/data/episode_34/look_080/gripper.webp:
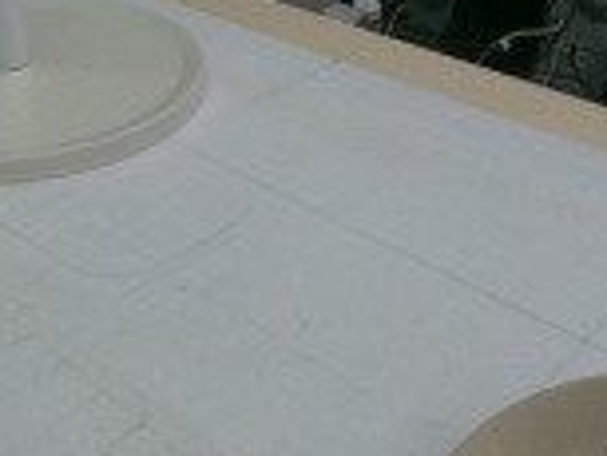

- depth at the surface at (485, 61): 1.764m.
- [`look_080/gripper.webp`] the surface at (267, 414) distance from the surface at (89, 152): 0.162m.
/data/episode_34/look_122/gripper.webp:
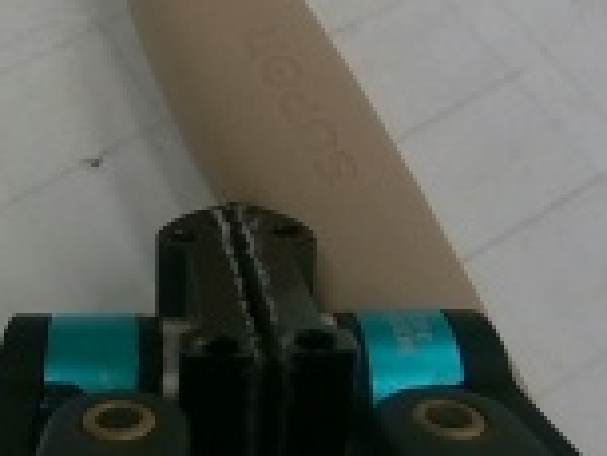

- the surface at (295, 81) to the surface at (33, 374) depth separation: 0.023m.
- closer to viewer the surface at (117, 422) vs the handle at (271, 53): The surface at (117, 422).
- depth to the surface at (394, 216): 0.096m.
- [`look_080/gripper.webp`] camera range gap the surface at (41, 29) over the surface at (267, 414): 0.209m.
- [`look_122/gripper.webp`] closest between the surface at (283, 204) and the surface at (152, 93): The surface at (283, 204).
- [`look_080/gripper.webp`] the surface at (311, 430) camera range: 0.268m.
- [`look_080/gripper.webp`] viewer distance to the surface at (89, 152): 0.375m.
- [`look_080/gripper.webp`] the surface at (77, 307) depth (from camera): 0.306m.
